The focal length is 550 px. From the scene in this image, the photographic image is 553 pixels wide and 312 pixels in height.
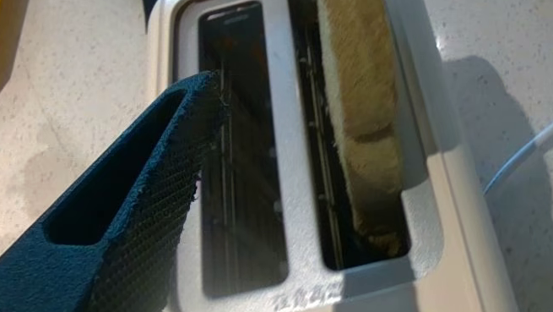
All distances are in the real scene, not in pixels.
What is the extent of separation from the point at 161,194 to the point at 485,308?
0.347 ft

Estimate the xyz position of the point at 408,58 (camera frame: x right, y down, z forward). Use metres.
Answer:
(0.051, -0.037, 0.204)

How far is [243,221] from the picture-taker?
20.3 cm

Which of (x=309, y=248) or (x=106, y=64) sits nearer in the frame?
(x=309, y=248)

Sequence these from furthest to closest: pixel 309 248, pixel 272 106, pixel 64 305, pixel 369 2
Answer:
1. pixel 272 106
2. pixel 309 248
3. pixel 369 2
4. pixel 64 305

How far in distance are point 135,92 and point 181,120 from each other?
0.365 meters

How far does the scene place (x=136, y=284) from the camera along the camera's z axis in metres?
0.091

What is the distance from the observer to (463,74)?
1.241ft

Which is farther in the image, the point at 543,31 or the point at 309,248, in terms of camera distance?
the point at 543,31

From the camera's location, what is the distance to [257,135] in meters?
0.222

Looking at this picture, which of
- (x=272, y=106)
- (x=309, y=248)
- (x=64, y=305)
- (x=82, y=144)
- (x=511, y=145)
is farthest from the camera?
(x=82, y=144)

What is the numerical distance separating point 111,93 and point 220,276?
30.8 centimetres

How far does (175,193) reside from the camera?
0.347 feet

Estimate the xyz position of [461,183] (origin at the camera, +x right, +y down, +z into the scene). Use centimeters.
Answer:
(6.2, 0.9, 17.6)

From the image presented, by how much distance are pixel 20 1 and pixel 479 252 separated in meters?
0.523

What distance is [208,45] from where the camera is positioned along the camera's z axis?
245 mm

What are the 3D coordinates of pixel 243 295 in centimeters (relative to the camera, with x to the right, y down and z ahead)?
(-1.0, 4.5, 18.6)

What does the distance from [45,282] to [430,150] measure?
135mm

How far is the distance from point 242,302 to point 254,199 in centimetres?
3.9

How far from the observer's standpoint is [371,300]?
16.8cm

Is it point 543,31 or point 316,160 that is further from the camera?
point 543,31

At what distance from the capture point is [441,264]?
0.165 meters

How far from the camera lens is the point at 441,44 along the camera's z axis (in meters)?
0.394
